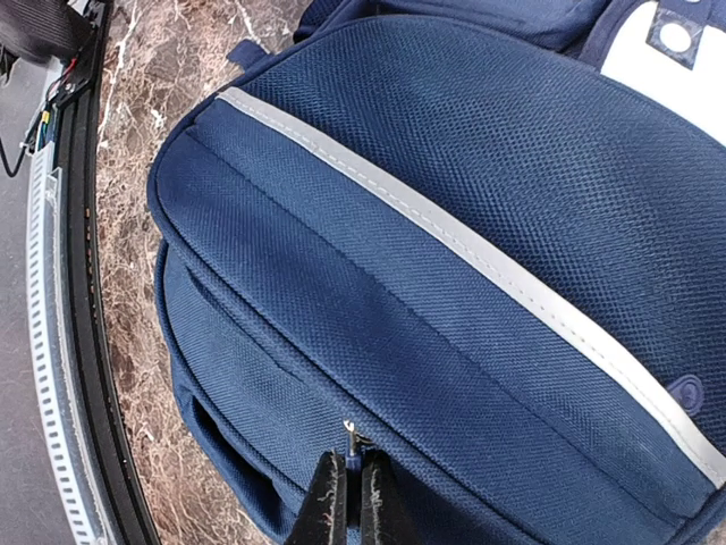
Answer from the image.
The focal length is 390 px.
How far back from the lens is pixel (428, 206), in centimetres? The depth of pixel (428, 206) is 10.9 cm.
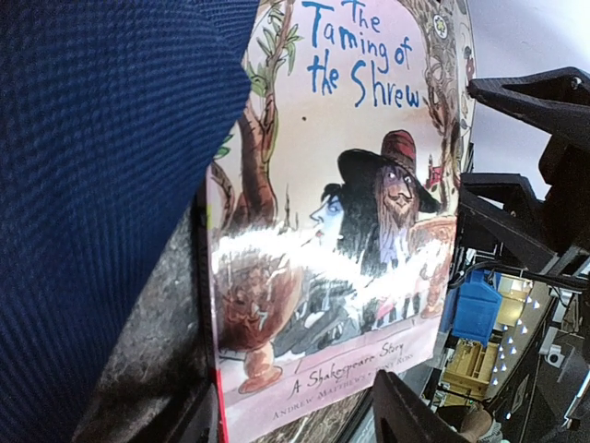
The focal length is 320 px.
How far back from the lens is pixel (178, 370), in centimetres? The depth of pixel (178, 370) is 8.5 cm.
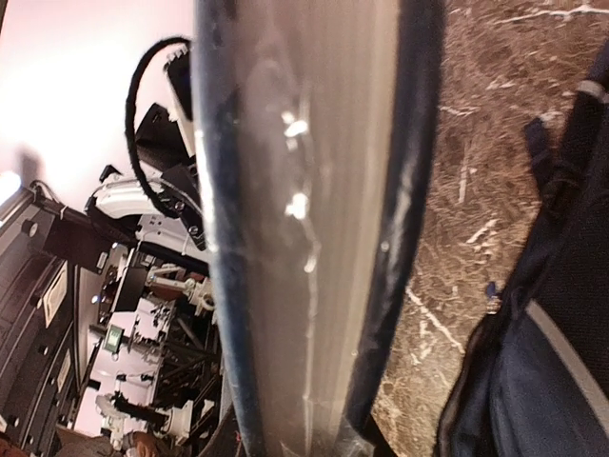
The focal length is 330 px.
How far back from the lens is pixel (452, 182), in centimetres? The depth of pixel (452, 182) is 36.8 cm.
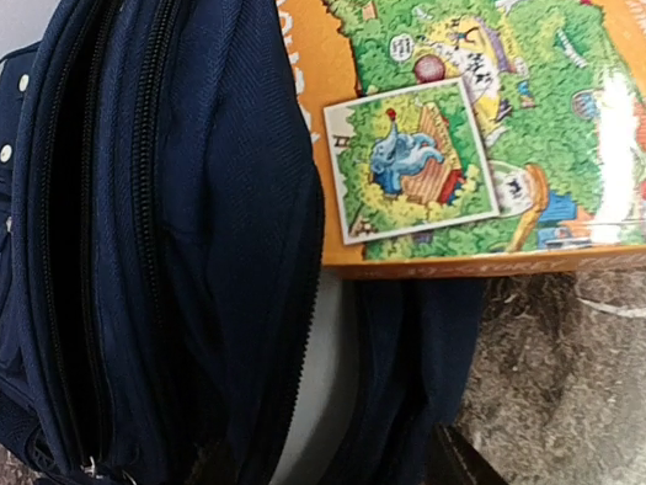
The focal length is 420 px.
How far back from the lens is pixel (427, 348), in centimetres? The depth of pixel (427, 348) is 14.4 cm.
